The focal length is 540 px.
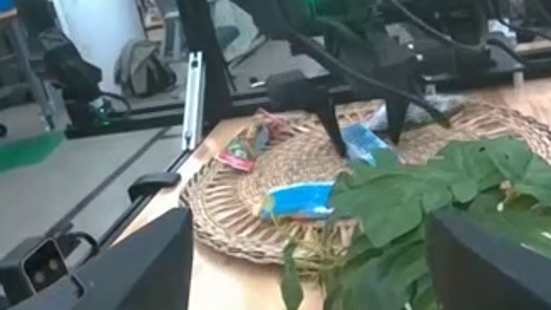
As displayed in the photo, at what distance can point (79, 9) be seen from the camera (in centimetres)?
462.3

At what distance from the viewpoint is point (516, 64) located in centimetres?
71.0

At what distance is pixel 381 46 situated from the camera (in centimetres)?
50.7

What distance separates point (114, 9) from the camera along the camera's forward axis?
4797mm

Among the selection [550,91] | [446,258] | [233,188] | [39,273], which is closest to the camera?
[446,258]

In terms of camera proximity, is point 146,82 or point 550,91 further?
point 146,82

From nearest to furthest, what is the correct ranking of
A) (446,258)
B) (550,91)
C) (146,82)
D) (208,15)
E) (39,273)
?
(446,258), (39,273), (550,91), (208,15), (146,82)

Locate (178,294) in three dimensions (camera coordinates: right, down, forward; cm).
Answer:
(-1.6, 2.3, 9.2)

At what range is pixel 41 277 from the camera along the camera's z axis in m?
0.437

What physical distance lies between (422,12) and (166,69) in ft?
14.623

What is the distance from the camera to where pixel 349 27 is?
50.2 centimetres

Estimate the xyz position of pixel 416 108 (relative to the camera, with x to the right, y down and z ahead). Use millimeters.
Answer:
(162, -55, 637)

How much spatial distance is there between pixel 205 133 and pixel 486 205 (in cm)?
60.9

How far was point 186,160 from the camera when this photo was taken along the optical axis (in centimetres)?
70.4

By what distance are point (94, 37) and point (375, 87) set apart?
4.671 m

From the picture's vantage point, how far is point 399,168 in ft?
0.851

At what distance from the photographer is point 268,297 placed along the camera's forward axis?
405mm

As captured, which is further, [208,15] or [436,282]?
[208,15]

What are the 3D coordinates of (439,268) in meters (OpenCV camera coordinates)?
(0.030, 0.021, 0.102)

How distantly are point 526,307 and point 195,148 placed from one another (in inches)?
27.15

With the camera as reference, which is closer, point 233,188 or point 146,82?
point 233,188

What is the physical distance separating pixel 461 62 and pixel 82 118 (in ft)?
1.967

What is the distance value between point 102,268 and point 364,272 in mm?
176
